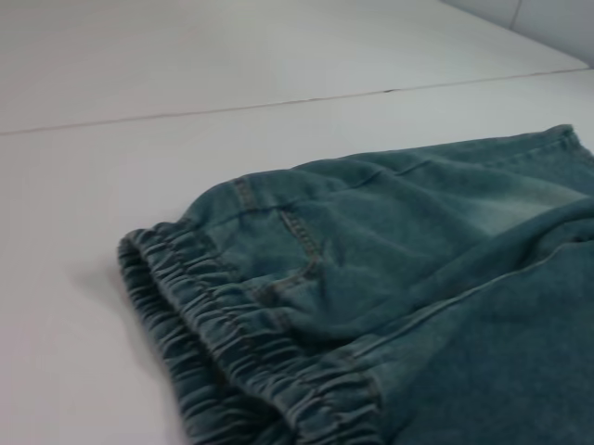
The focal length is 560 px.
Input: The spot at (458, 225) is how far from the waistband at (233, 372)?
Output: around 22.5 centimeters
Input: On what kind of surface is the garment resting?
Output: The garment is resting on a plain, white, flat surface.
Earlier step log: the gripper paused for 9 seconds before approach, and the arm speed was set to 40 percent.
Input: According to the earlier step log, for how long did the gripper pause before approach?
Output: The gripper paused for 9 seconds before approach.
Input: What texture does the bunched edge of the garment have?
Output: Gathered, ribbed elastic texture
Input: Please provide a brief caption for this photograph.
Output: Blue denim garment on a white surface
